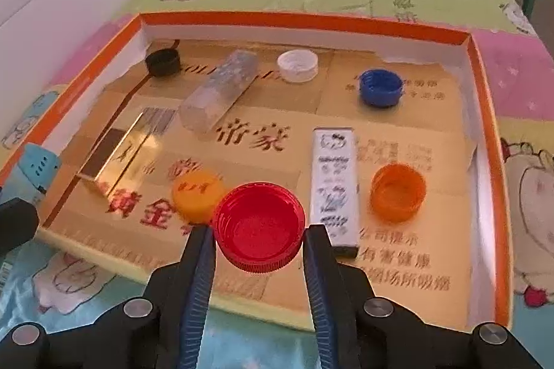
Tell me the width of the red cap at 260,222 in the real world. 31 mm
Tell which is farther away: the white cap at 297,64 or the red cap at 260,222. The white cap
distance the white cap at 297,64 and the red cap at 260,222 177 mm
